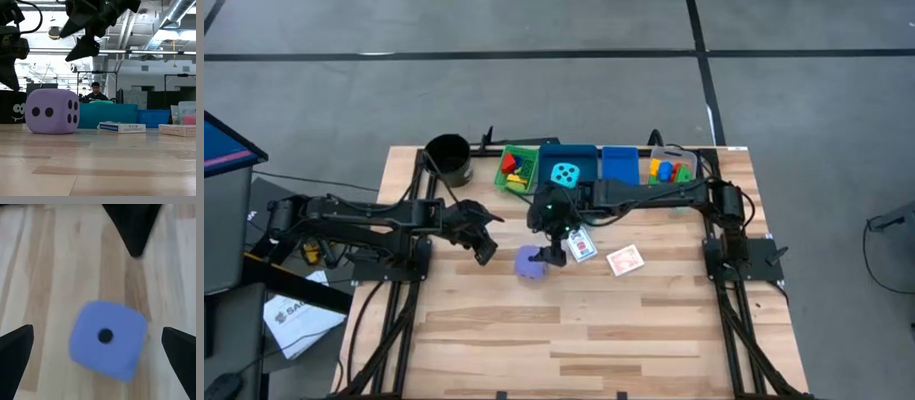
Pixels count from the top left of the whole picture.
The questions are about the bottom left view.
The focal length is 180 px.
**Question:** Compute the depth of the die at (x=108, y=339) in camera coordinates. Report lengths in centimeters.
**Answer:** 19.1cm

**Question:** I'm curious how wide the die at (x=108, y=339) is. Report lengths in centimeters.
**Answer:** 7.7cm

